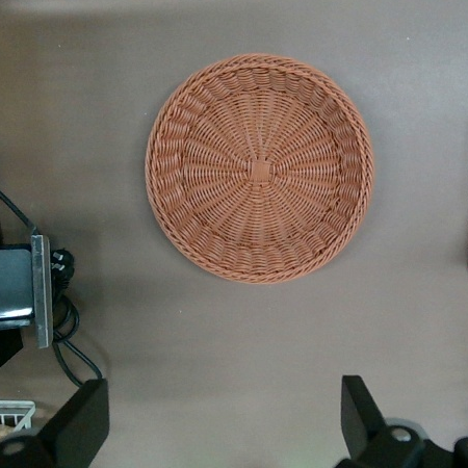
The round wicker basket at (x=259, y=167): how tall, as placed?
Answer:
5.5 cm
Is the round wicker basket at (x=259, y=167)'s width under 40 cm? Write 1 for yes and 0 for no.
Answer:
1
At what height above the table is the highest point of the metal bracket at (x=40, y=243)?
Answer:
7.4 cm
